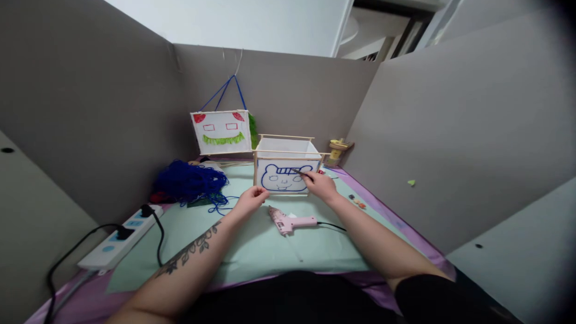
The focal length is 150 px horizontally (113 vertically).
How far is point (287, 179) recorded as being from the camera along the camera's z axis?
48.0 centimetres

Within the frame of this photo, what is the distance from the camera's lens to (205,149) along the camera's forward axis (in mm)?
503

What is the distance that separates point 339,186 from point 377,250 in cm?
35.5

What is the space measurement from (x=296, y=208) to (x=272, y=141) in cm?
34.1

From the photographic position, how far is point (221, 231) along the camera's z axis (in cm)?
28.7

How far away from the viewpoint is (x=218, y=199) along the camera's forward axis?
0.442 metres

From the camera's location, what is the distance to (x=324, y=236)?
1.306 feet

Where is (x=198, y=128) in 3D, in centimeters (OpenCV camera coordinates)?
(-31.3, -15.4, 47.0)

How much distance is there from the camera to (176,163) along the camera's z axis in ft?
1.438

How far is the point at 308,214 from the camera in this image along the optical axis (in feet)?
1.528

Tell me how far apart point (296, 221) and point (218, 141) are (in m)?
0.428

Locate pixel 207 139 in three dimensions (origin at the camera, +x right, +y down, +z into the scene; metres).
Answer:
(-0.291, -0.107, 0.489)

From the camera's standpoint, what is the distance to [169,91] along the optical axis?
1.640 feet

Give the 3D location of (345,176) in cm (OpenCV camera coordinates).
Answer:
(27.2, 9.2, 75.4)

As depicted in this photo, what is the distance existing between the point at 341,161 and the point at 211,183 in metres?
0.646

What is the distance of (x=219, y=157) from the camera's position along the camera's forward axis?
75.8cm
